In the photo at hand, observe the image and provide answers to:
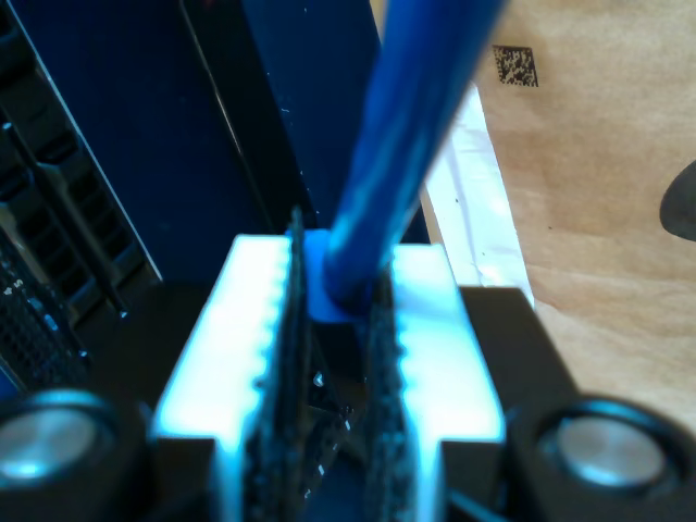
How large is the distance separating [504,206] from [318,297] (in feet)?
0.840

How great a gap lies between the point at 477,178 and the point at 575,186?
0.051m

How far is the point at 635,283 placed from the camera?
33.6 cm

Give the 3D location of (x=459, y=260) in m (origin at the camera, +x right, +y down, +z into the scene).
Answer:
(0.061, 0.001, 0.391)

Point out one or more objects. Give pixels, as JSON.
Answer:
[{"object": "cable", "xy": [407, 143]}]

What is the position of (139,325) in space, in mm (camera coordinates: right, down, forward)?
(-27, 8, 83)

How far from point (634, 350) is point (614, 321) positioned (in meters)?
0.021

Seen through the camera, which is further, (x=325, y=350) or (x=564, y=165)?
(x=325, y=350)

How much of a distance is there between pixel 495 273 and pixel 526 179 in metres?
0.072

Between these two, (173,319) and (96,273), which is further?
(96,273)

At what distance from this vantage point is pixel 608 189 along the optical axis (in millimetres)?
307

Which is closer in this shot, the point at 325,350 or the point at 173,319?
the point at 173,319

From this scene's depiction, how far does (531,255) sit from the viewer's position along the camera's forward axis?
14.13 inches

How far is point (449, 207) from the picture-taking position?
36.9cm

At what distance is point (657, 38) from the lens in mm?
255

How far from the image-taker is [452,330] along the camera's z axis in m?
0.083

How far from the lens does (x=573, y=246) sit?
0.340 m

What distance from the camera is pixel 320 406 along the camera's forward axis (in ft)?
1.906
